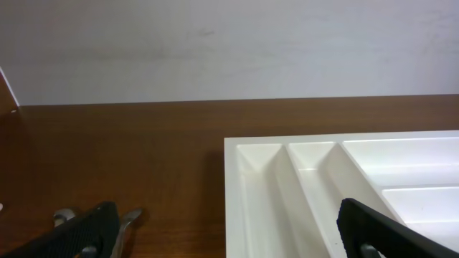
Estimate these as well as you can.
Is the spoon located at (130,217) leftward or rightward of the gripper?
left
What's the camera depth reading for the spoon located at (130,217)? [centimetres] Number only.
29.1
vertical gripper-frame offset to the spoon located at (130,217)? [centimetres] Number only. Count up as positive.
-15.5
